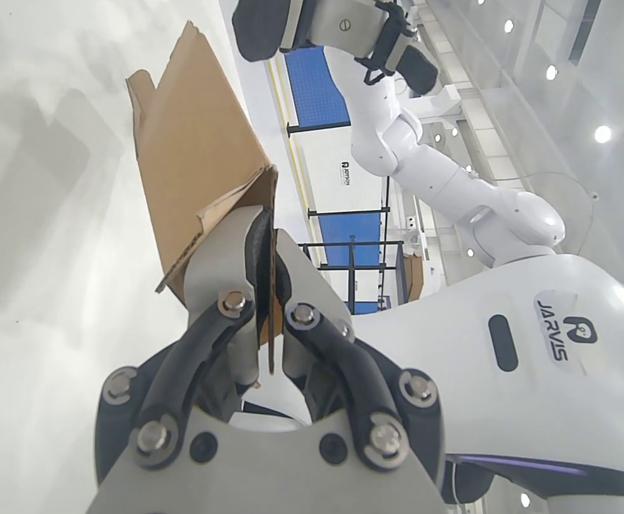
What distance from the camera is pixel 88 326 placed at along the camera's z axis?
0.24 metres

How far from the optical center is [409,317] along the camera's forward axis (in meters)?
0.50

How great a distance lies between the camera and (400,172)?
57.3cm

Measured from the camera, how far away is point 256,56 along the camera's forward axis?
0.22m

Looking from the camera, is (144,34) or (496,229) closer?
(144,34)

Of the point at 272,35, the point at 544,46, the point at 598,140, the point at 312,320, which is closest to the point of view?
the point at 312,320

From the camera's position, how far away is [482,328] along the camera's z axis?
42.3cm

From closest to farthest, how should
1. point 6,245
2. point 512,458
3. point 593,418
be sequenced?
1. point 6,245
2. point 593,418
3. point 512,458

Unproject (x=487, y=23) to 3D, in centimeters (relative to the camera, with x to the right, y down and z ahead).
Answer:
(293.8, -385.2, 492.9)

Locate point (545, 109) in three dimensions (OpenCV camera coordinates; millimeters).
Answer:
(3293, -2067, 4381)

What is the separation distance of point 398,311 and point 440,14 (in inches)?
290.13

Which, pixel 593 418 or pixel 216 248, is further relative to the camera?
pixel 593 418

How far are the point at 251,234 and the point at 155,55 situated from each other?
0.35 metres

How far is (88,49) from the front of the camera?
22.5 centimetres

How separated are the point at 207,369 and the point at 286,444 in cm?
2.7

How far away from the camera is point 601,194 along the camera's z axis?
3806 millimetres

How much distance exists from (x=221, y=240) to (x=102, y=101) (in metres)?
0.26

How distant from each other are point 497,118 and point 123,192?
6161 millimetres

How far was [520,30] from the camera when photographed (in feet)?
14.34

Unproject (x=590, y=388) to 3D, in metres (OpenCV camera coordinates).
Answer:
(0.285, 0.134, 0.335)

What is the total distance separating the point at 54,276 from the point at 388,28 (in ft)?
1.04

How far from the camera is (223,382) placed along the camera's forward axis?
0.09 meters

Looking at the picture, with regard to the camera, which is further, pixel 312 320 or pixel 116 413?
pixel 312 320
